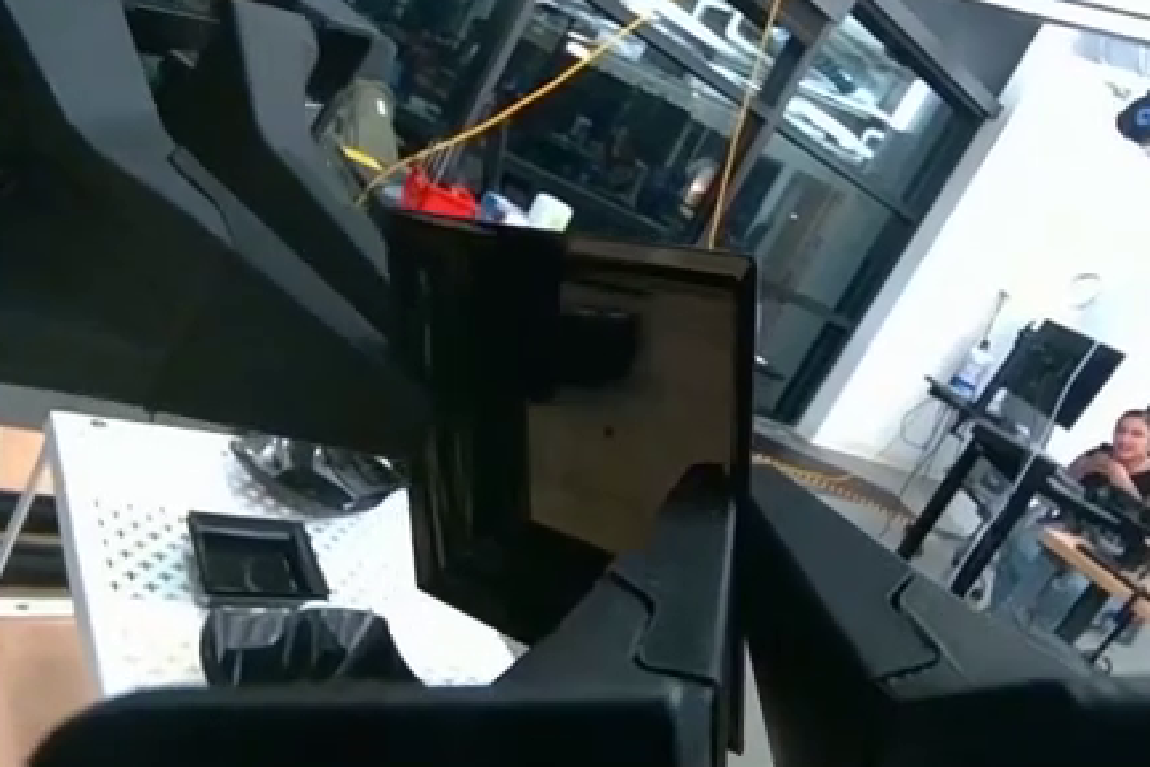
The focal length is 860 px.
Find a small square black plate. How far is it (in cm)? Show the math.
Pixel: (258, 569)
Edge pixels: (197, 558), (314, 558)
Size in the image = 314 − 197 = 117 px
Real size ≈ 5.7 cm
Depth = focal length × real size / size in the image = 860 × 5.7 / 117 = 41.9 cm
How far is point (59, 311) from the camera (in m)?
0.116
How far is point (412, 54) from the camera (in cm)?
359.5
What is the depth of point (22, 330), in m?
0.115
